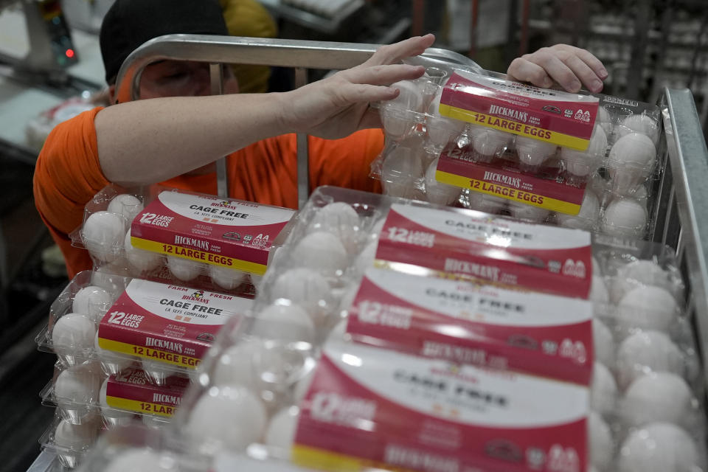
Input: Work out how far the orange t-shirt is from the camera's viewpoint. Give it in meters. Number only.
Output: 1.108
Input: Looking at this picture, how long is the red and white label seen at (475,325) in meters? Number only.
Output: 0.175
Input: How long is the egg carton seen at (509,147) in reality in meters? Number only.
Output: 0.248
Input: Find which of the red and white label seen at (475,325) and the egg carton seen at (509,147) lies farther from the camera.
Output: egg carton
